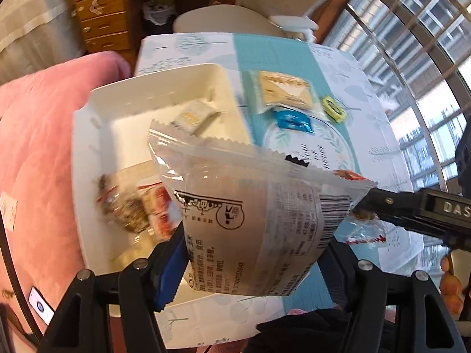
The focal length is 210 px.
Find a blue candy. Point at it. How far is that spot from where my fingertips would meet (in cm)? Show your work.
Where the fingertips would meet: at (250, 224), depth ≈ 13.1 cm
Blue candy: at (292, 121), depth ≈ 38.8 cm
Ahead = object depth - fingertip depth = 38.8 - 13.1 = 25.7 cm
Right of the fingertips ≈ 8.1 cm
Down from the fingertips ≈ -12.8 cm
Distance = √(ahead² + right² + down²) = √(25.7² + 8.1² + (-12.8)²) = 29.8 cm
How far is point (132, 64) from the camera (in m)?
1.169
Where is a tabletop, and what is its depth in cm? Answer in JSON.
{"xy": [351, 89], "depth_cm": 50.8}
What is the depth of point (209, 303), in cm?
26.3
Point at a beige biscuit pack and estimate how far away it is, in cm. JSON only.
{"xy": [285, 94], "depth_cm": 38.2}
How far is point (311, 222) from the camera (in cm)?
8.1
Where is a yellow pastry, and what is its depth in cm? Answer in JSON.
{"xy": [333, 107], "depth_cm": 43.5}
